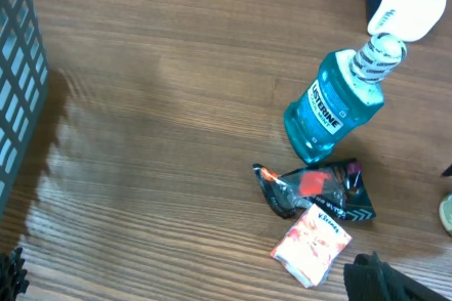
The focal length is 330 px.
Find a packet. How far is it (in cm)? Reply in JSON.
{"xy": [317, 240], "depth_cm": 34.7}
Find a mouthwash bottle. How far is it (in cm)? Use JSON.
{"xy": [341, 99], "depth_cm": 31.5}
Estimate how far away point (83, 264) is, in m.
0.351
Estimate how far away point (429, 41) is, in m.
0.518
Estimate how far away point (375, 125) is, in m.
0.448
